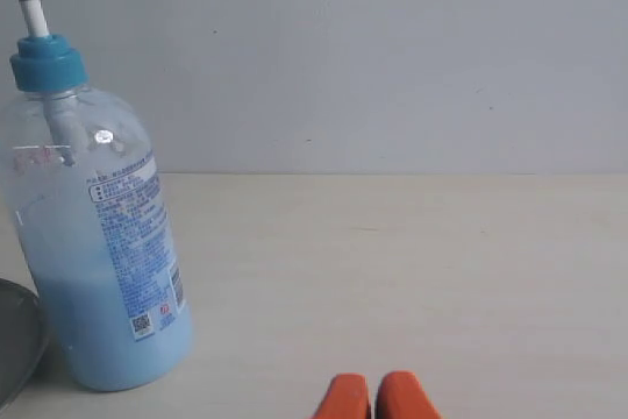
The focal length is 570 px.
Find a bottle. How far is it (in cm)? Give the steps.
Pixel: (101, 256)
Opposite edges: (27, 36), (154, 380)
Apparent span = sqrt((154 - 27)^2 + (380 - 36)^2) = 367 px
Physical span: about 20.0 cm
Depth = focal length * physical span / apparent span = 570 * 20.0 / 367 = 31.1 cm
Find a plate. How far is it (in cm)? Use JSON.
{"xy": [14, 343], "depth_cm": 38.6}
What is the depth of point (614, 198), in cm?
58.4
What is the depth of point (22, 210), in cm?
29.0
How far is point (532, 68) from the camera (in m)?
0.57
